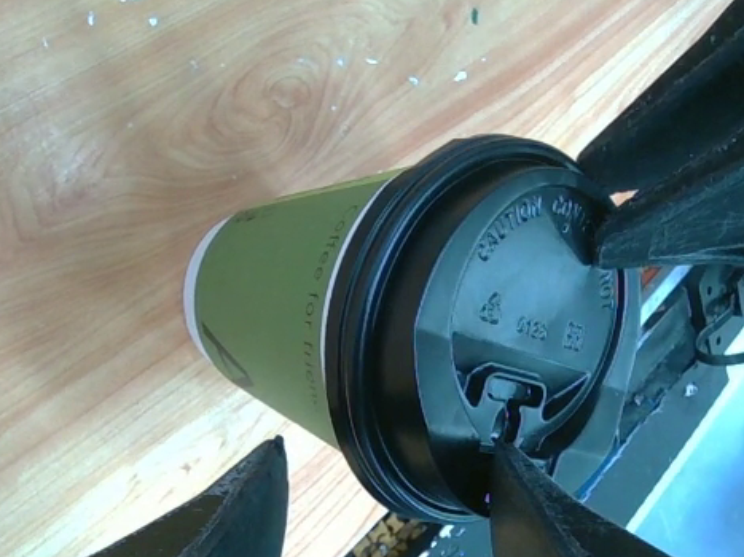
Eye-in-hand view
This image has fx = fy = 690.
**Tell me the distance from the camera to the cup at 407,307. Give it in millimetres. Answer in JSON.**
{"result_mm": 129}

